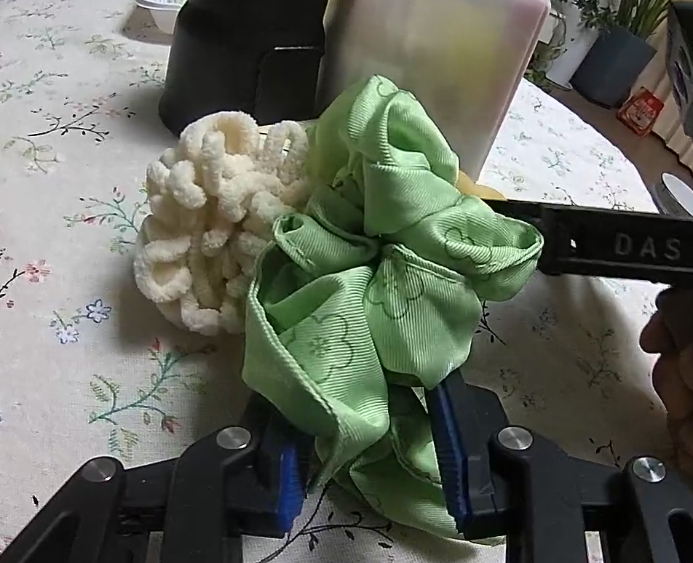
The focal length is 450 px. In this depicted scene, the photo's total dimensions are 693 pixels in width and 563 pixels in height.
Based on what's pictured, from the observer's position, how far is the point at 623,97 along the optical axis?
7.712 ft

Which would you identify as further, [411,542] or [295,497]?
[411,542]

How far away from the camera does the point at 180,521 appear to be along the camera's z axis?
6.0 centimetres

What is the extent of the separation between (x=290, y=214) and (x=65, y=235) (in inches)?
4.31

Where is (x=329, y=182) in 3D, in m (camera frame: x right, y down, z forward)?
(-0.004, -0.024, 0.107)

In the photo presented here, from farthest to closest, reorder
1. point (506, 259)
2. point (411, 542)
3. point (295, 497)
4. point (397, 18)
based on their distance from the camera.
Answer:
point (397, 18)
point (411, 542)
point (506, 259)
point (295, 497)

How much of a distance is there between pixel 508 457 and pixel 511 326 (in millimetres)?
129

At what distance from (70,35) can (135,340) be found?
0.269m

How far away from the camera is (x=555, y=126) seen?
15.66 inches

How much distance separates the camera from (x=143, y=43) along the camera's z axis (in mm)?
269

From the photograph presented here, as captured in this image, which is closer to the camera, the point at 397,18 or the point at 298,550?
the point at 298,550

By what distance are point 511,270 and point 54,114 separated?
234 millimetres

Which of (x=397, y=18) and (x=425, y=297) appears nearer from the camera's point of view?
(x=425, y=297)

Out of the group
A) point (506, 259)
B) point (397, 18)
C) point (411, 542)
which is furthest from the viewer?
point (397, 18)

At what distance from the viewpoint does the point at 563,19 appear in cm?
194.3

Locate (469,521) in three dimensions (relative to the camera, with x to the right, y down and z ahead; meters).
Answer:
(0.020, 0.042, 0.067)

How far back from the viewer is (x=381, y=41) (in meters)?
0.185

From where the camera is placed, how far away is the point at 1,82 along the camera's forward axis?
0.197 meters

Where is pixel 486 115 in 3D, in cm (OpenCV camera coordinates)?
(7.5, -8.8, 22.1)

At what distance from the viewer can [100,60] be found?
0.240 m

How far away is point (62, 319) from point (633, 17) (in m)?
3.049

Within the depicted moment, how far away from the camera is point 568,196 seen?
300 mm

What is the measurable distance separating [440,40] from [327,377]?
0.551ft
